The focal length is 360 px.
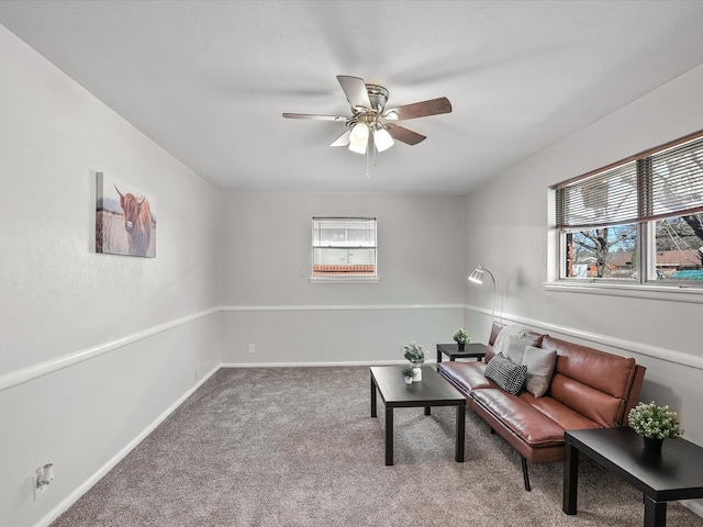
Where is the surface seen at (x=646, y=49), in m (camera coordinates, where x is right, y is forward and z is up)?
(1.49, 1.83, 1.08)

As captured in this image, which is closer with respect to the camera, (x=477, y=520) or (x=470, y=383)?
(x=477, y=520)

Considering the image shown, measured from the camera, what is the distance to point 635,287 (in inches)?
94.4

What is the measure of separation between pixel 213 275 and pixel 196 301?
0.72m

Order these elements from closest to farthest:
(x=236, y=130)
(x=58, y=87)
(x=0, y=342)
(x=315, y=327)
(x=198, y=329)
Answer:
(x=0, y=342), (x=58, y=87), (x=236, y=130), (x=198, y=329), (x=315, y=327)

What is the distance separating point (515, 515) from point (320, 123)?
281 centimetres

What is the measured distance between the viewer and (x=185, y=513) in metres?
2.03

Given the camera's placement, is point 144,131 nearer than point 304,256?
Yes

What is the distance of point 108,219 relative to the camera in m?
2.44

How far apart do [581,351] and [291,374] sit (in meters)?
3.28

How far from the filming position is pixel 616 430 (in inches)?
80.2

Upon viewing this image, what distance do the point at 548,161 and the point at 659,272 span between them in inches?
53.7

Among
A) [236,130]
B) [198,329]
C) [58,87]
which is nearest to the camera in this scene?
[58,87]

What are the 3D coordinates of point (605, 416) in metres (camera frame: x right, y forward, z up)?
(1.56, 2.22, -0.94)

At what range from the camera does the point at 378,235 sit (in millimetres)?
5219

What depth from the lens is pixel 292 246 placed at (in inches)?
202

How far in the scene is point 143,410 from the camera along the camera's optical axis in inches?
116

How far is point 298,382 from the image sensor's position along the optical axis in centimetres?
436

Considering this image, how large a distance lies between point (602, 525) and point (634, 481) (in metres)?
0.55

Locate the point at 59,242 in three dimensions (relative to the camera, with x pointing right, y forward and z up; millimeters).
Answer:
(-1646, 2043, 121)

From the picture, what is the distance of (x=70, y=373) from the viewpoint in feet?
6.97

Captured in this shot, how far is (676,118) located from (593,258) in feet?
3.92

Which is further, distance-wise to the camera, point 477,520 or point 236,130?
point 236,130
